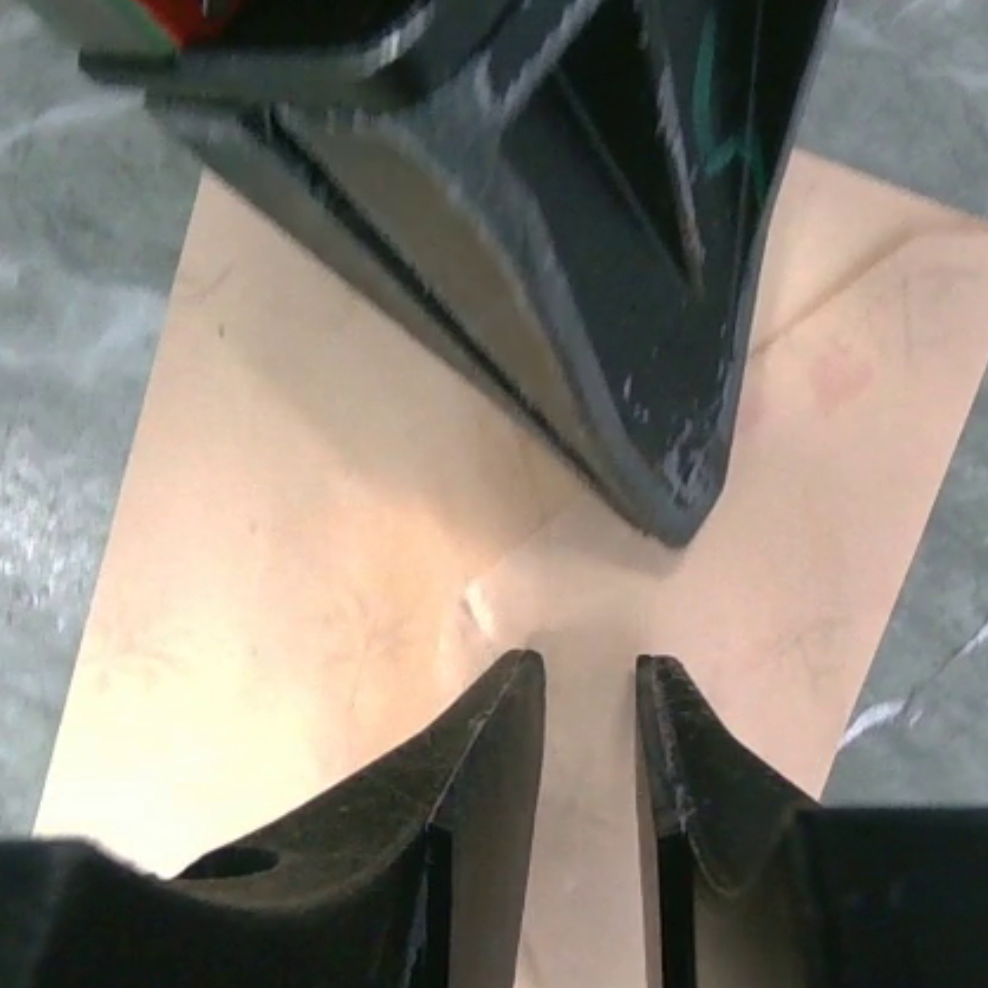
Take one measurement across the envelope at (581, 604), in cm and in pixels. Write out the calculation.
Real size ≈ 11.3 cm
Opposite edges: (134, 432), (849, 708)
Size in the image = sqrt((849 - 134)^2 + (708 - 432)^2) = 766 px
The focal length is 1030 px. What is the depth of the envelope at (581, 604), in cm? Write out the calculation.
Distance from the camera = focal length * real size / size in the image = 1030 * 11.3 / 766 = 15.2 cm
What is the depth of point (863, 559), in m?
0.16
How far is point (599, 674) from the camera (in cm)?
15.6
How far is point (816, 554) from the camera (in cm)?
15.7
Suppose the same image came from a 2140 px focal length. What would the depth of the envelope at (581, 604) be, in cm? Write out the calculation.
Distance from the camera = focal length * real size / size in the image = 2140 * 11.3 / 766 = 31.6 cm
